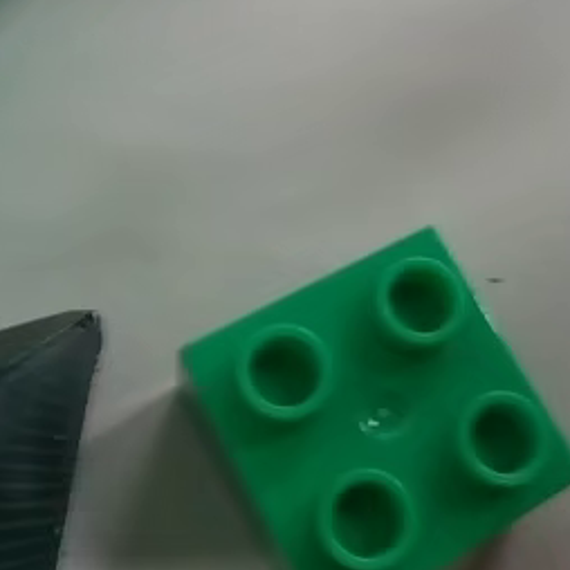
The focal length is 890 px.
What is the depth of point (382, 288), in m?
0.097
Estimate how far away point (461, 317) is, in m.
0.096
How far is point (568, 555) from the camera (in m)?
0.105
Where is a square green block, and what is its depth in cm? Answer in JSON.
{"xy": [384, 434], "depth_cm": 9.4}
